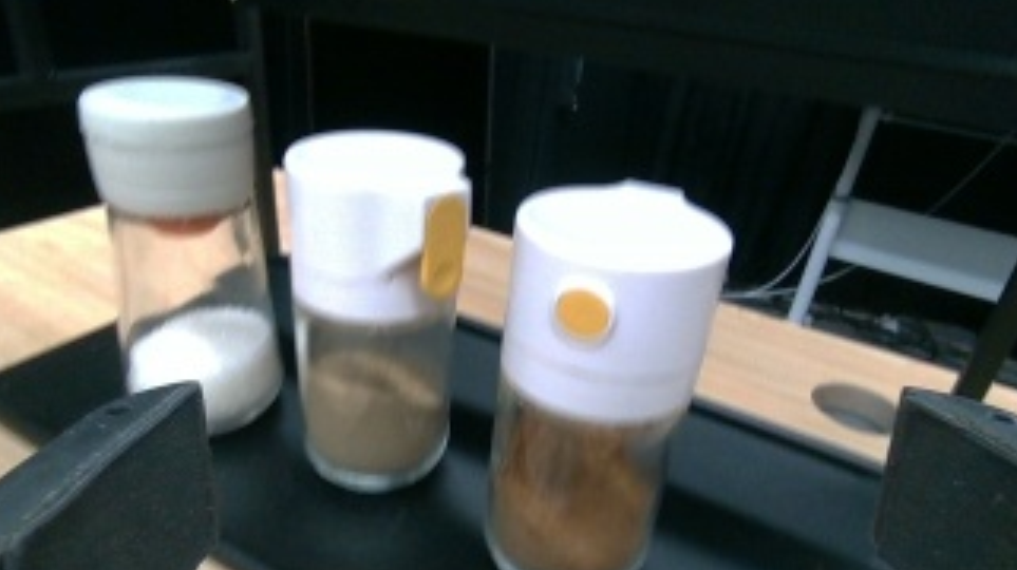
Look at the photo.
Is the width of the tan spice jar seen at [375, 302] over 3.4 inches?
nope
Relative to the brown spice jar seen at [594, 384], tell me if the tan spice jar seen at [375, 302] is right or left in the image.
left
I'm trying to figure out the layout here. Is the salt shaker on the left or the right of the brown spice jar seen at [594, 384] in the photo?
left
To reach the brown spice jar seen at [594, 384] in this image, which way should the salt shaker go vertically?
down
